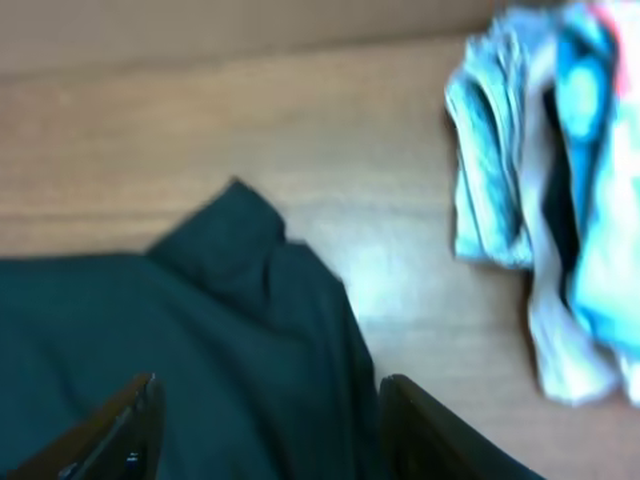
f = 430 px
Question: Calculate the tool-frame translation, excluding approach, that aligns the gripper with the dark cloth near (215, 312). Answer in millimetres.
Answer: Left by 47mm; down by 138mm.

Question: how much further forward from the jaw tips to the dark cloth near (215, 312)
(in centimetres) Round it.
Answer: Roughly 23cm.

